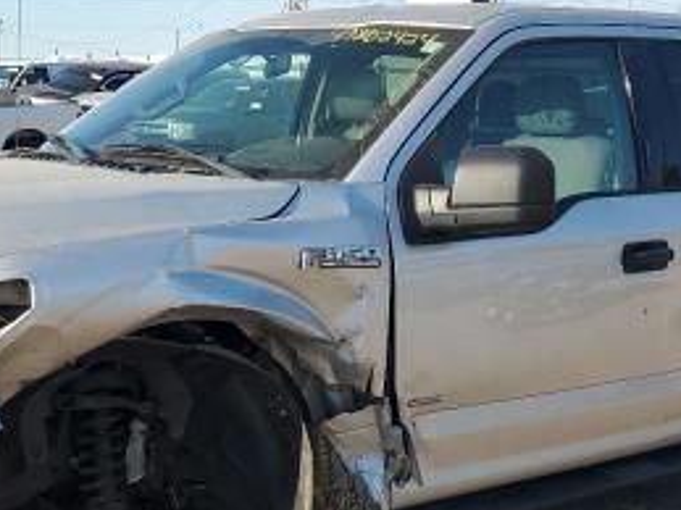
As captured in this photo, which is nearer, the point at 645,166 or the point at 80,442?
the point at 80,442

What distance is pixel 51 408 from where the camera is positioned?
3.98 metres

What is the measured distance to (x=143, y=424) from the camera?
163 inches

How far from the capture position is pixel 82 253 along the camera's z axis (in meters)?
3.80

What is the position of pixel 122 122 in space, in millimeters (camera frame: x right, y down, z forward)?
(-779, -470, 5358)

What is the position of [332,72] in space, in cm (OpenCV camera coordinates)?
(-3, -62, 510)

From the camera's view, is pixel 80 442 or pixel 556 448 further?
pixel 556 448

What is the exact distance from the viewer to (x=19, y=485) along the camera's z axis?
3.94m

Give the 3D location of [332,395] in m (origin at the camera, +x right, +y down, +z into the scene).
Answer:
(-0.02, 0.42, 4.37)

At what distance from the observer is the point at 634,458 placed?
5665 millimetres

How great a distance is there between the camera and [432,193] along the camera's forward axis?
15.1 ft

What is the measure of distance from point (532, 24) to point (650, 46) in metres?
0.70

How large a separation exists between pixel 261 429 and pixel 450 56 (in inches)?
55.6

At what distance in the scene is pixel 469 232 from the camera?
4.69 metres

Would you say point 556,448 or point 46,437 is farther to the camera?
point 556,448

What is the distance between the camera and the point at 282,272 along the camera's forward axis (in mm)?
4218

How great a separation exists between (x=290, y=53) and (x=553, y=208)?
3.99 feet

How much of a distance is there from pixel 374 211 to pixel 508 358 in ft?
2.40

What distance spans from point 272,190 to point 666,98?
189 centimetres

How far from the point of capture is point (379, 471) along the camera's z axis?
14.5 feet

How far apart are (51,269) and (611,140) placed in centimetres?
244
